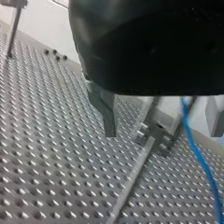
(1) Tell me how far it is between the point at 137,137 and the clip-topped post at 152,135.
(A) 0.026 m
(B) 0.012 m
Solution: B
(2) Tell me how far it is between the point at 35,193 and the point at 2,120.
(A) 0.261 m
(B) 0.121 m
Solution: B
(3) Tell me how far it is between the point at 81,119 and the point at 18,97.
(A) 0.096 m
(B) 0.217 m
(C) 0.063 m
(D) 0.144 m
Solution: A
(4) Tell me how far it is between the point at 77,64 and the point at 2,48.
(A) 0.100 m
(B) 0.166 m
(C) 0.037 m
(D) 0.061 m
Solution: B
